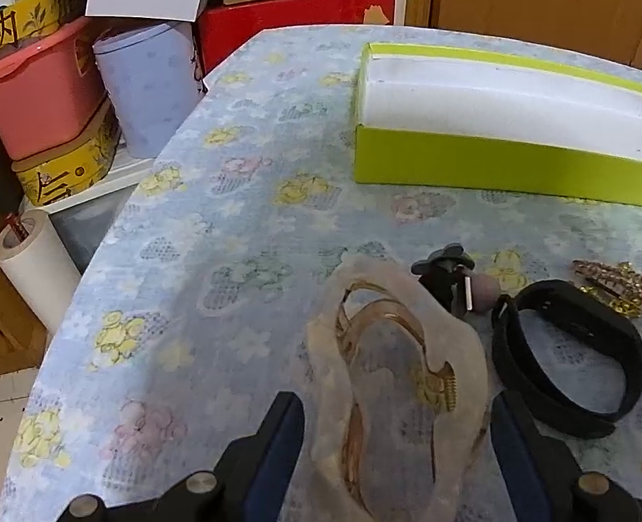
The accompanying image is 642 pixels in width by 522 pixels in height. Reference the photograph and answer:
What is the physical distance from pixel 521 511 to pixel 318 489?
0.048m

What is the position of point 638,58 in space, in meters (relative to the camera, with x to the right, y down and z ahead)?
(1.050, -0.743, 1.037)

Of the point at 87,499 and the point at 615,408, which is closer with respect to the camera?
the point at 87,499

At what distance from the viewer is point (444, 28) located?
0.929m

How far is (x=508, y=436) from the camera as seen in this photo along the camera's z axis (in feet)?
0.291

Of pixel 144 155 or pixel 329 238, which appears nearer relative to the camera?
pixel 329 238

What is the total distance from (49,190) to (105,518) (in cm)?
80.4

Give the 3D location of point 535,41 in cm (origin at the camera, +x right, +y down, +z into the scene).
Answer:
(57.5, -64.2, 97.6)

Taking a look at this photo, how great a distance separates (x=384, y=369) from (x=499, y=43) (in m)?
0.431

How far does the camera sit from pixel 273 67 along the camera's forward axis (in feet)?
1.181

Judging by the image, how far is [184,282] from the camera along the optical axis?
0.183 meters

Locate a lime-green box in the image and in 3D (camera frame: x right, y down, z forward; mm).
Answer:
[539, 162], at (112, -54, 195)

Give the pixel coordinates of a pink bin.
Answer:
(37, 93)

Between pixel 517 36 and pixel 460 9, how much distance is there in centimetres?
20.2

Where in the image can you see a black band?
(567, 361)

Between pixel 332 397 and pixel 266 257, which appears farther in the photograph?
pixel 266 257

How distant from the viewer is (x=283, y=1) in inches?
27.66

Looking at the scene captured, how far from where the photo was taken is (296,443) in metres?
0.107

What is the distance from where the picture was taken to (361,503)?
0.091 metres

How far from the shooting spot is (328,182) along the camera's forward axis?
22.6cm
